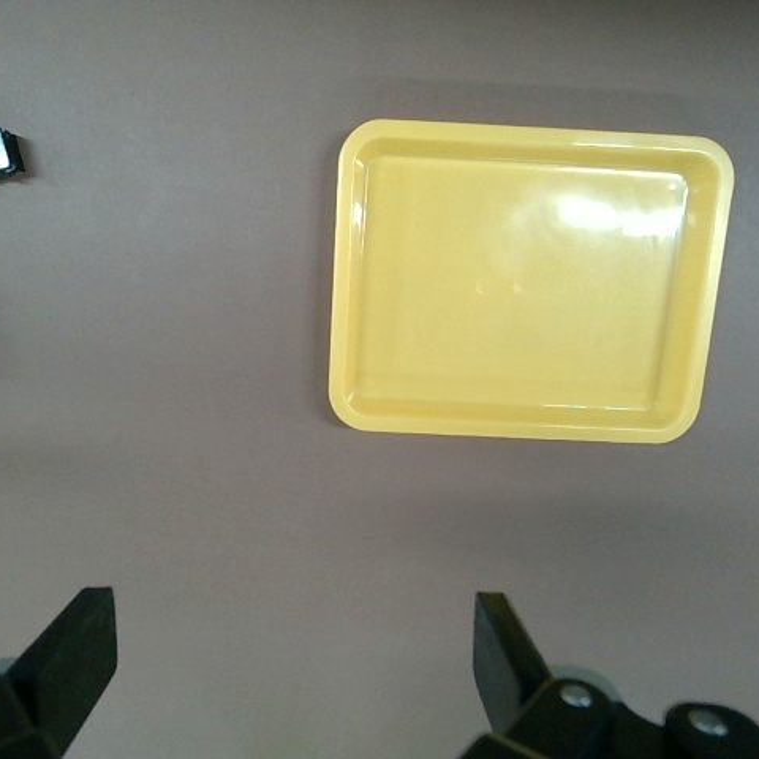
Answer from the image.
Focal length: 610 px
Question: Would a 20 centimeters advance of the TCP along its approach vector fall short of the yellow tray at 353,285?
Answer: yes

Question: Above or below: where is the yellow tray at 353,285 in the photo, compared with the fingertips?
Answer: above

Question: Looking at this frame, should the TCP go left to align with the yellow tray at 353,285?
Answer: no

